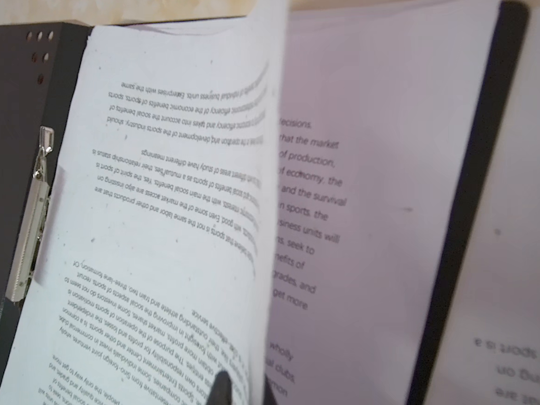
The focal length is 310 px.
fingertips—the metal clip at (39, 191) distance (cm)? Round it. about 16 cm
